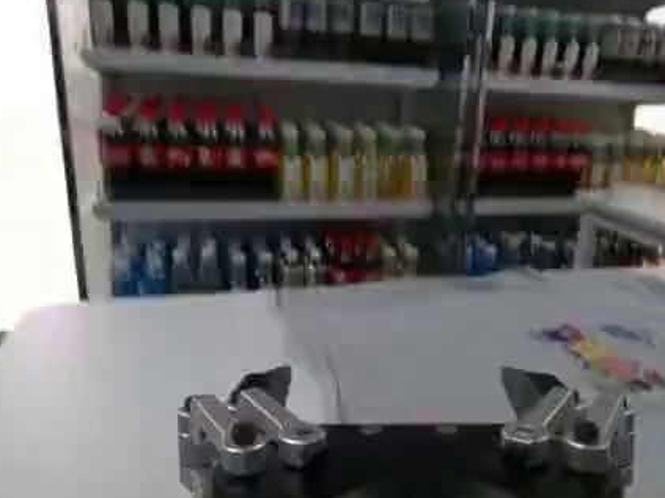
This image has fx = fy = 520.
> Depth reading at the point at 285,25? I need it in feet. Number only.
4.3
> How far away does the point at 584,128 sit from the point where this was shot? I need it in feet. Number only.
5.2
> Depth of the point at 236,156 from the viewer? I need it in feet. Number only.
4.4
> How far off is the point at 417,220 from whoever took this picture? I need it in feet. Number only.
5.2
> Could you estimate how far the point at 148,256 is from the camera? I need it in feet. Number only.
4.6
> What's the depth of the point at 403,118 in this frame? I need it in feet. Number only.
5.7
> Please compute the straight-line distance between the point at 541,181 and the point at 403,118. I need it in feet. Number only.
1.7
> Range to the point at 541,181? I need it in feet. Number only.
5.2
